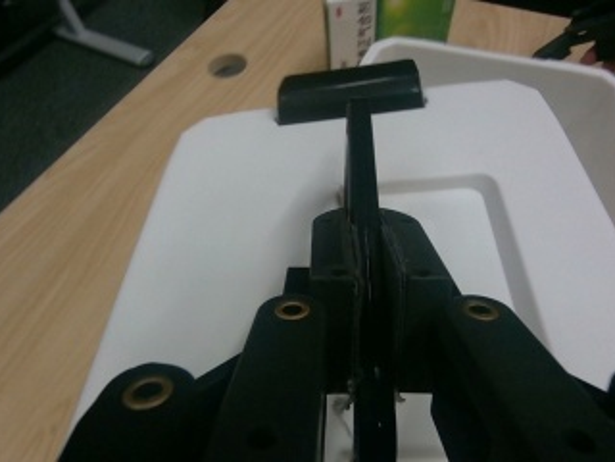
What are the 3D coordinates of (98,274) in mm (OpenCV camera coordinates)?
(-186, 39, 379)

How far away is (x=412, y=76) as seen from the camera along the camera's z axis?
0.610 feet

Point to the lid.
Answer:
(233, 210)

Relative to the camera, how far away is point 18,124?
1.49 m

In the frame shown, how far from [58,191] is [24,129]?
50.87 inches

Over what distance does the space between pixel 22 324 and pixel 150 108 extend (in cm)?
27.0

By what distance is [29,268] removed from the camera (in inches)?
15.38

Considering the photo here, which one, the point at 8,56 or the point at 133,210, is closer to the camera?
the point at 133,210

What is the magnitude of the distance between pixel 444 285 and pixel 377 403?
0.089 feet

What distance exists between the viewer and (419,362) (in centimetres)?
7.9

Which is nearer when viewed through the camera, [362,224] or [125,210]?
[362,224]

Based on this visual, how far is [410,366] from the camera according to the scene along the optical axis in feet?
0.26

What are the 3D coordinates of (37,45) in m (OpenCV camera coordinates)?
(-1.114, -0.767, 1.755)

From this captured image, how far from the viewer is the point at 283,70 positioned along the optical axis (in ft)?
1.69

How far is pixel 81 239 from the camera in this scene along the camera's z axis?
0.40 meters

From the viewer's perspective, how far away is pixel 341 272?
3.17 inches

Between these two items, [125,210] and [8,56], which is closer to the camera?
[125,210]

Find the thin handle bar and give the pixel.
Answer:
(358,153)

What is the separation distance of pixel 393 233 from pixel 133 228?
362 mm
